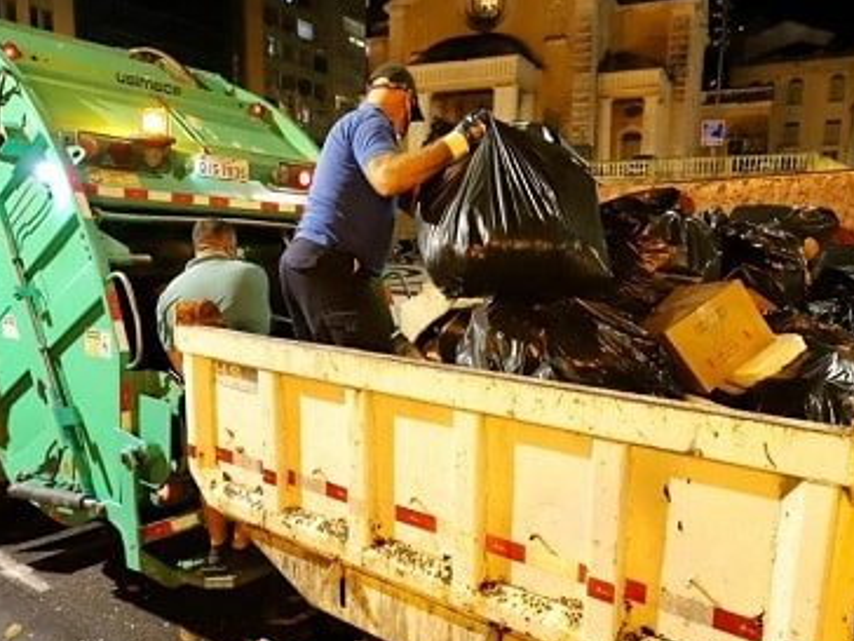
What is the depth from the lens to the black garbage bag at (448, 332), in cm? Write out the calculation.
Edges: (461, 306), (443, 363)
True size parallel to the image plane ≈ 21.3 cm
Size in the image = √((461 - 443)² + (363 - 306)²) = 60 px
Focal length ≈ 660 px
Depth = focal length · true size / size in the image = 660 · 21.3 / 60 = 234.3 cm
